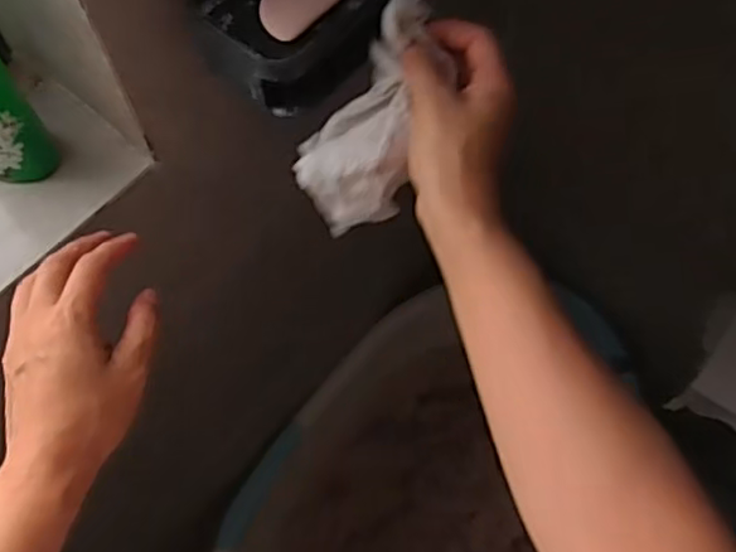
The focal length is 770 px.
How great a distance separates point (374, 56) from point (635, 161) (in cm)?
52.4

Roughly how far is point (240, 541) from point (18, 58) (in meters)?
0.782

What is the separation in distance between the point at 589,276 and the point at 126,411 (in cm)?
76.0

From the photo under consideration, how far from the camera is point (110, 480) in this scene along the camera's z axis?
1.129 meters

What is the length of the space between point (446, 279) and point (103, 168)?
0.277m

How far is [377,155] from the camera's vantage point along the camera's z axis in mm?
440

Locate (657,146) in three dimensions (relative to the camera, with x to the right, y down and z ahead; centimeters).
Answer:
(31.7, -14.6, 83.7)

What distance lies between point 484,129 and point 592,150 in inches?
21.33

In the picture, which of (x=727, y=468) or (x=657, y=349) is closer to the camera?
(x=657, y=349)

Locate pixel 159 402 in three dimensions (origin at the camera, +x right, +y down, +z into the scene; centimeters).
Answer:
(-30.0, 17.3, 112.7)

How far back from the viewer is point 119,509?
1141 millimetres

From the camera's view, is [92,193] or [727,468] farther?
[727,468]

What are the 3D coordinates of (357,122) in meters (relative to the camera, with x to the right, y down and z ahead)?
(-0.007, -0.094, 0.450)

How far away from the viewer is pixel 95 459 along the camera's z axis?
0.405 meters

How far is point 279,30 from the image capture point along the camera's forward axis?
0.428 meters

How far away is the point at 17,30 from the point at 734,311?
852 mm

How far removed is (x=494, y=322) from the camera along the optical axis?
388 mm

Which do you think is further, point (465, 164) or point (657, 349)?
point (657, 349)

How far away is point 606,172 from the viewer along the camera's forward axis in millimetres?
906

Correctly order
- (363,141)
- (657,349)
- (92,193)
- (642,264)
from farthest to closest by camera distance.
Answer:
(657,349), (642,264), (92,193), (363,141)

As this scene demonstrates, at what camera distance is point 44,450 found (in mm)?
390

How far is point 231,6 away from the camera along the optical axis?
45.1cm

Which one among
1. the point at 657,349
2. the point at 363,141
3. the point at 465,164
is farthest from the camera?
the point at 657,349
